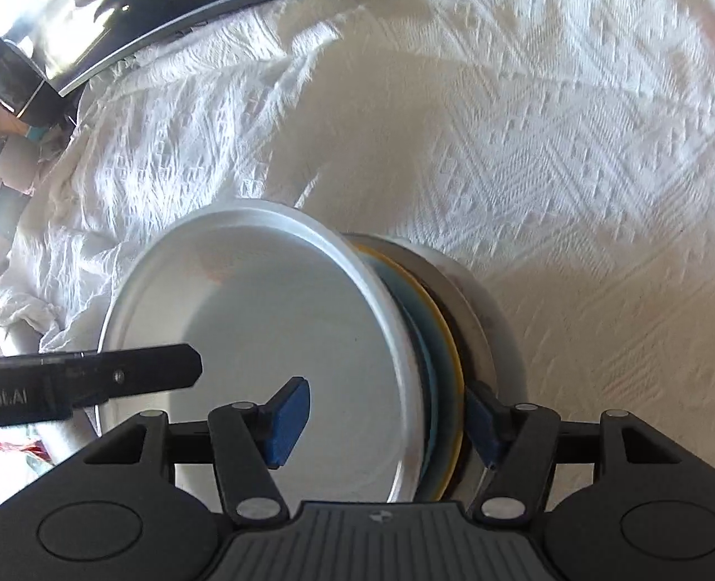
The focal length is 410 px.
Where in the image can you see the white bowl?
(479, 314)

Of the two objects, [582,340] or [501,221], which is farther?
[501,221]

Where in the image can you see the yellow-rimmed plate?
(449, 357)

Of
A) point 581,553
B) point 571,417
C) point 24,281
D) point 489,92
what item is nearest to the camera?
point 581,553

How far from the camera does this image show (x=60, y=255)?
486 mm

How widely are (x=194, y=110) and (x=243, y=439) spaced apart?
0.368 meters

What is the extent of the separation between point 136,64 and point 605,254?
61.9 cm

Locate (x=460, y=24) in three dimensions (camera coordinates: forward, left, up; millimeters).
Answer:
(255, -73, 197)

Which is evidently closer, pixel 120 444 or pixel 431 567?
pixel 431 567

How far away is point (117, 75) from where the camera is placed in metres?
0.525

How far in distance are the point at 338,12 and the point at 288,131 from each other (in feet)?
0.371

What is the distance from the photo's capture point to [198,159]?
339 mm

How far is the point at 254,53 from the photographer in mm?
325

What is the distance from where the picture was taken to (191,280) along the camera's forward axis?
15.7 cm

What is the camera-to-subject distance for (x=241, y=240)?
14.5cm

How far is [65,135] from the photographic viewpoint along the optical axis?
2.285ft

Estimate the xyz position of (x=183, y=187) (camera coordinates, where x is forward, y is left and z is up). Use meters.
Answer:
(0.346, 0.158, 0.092)

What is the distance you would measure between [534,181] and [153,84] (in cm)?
42.9

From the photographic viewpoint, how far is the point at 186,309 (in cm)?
16.2

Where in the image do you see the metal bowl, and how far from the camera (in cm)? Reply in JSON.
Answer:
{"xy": [265, 331], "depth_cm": 16.5}
